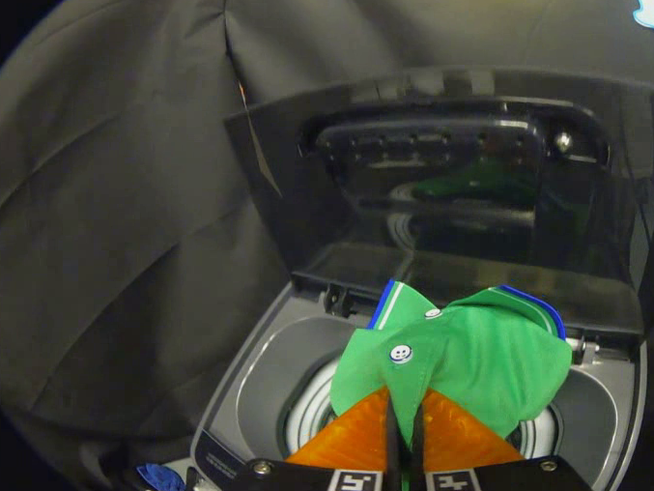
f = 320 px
How much distance separates the camera from the washing machine at x=268, y=378? Round it. Answer in a sentence. The distance from the camera to the washing machine at x=268, y=378 is 12 inches.
What distance separates the surface at x=590, y=140 from the camera? Round it. Answer in a sentence. Looking through the camera, the surface at x=590, y=140 is about 5 inches away.
I want to know how far the surface at x=219, y=388 is from the washing machine at x=268, y=378. Round it. Answer in a sentence. The distance of the surface at x=219, y=388 from the washing machine at x=268, y=378 is about 2 inches.
